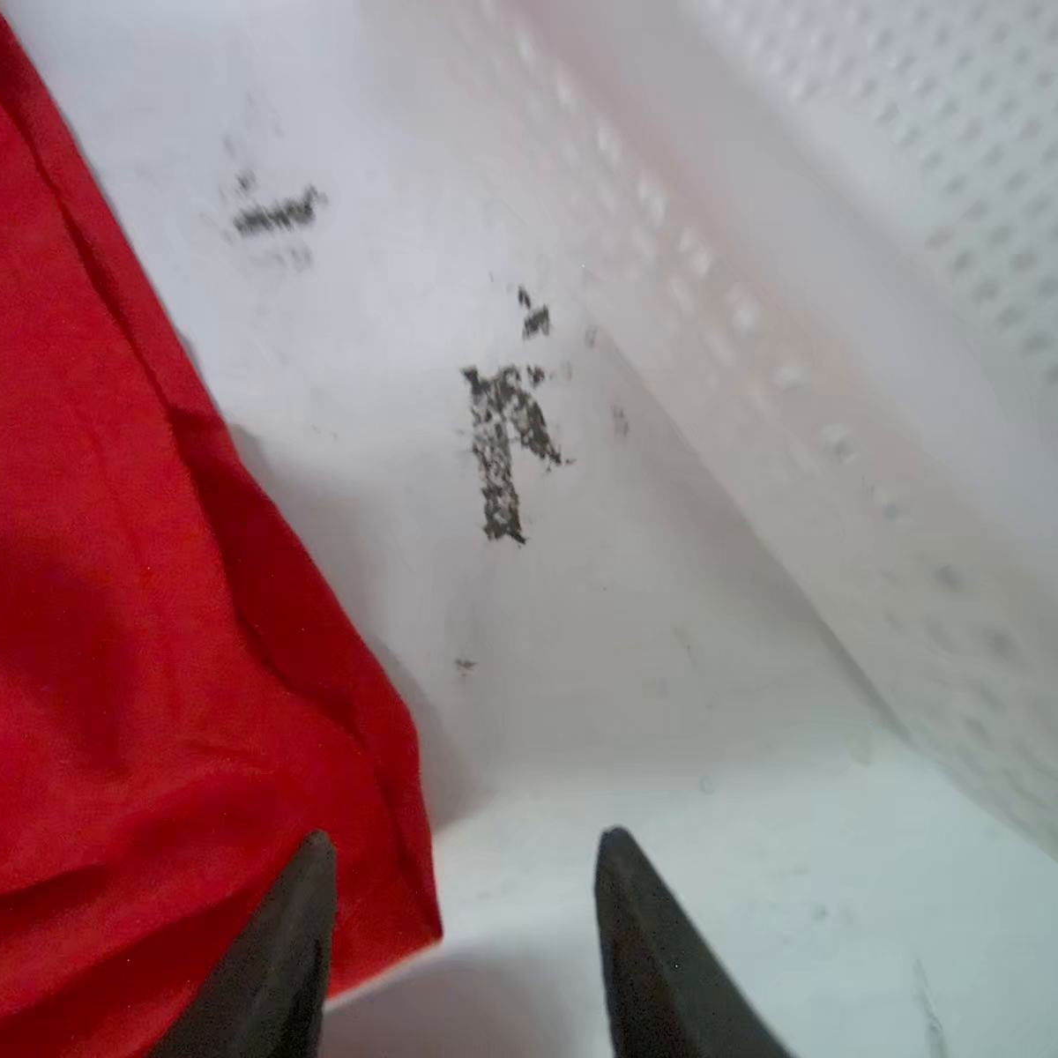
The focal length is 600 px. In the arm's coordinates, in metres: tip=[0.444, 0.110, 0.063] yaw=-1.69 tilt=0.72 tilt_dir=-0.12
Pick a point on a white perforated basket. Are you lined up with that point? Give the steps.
White perforated basket: pixel (940, 240)
Where the gripper would land, going straight down: (463, 800)
Error right in the image ≈ 0.138 m
Error up in the image ≈ 0.139 m
Image right, in the arm's axes = (cos(yaw), sin(yaw)) = (cos(-1.69), sin(-1.69)) = (-0.119, -0.993)
Image up, in the arm's axes = (-sin(yaw), cos(yaw)) = (0.993, -0.119)
Move = error right × image right + error up × image up = 0.138 × (-0.119, -0.993) + 0.139 × (0.993, -0.119) = (0.122, -0.154) m
Target = tip + move = (0.444, 0.110) + (0.122, -0.154) = (0.566, -0.044) m
Distance to move = √(0.122² + (-0.154)²) = 0.196 m
Lined up (within 0.02 m)? 0.196 ≥ 0.02, so no
